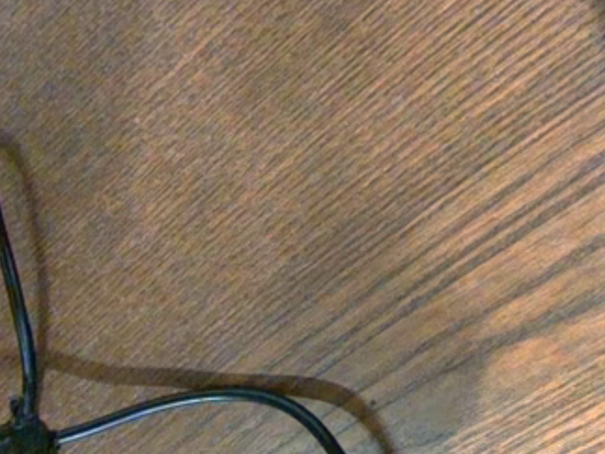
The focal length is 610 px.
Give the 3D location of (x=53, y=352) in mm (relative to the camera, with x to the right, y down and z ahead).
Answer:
(-68, 35, 173)

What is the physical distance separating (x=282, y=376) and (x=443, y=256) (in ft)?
0.16

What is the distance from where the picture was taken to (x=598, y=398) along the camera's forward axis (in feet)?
0.40

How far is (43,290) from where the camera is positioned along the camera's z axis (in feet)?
0.56

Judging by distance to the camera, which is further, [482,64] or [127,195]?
[127,195]

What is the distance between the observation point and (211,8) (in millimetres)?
148

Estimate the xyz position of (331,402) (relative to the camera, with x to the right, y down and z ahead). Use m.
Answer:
(0.007, 0.042, 0.143)

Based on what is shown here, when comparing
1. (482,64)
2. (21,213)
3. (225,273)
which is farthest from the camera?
(21,213)

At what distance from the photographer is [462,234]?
0.424ft

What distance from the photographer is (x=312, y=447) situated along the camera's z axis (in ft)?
0.48

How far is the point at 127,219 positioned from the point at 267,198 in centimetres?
4.0

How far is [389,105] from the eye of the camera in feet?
0.44

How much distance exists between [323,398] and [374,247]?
3.9 cm

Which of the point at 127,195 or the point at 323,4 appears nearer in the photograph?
the point at 323,4

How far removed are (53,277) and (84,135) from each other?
0.04 m

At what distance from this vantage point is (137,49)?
156 mm

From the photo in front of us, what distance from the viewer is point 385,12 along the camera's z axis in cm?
13.2

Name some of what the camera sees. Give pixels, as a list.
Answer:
- cable (226, 395)
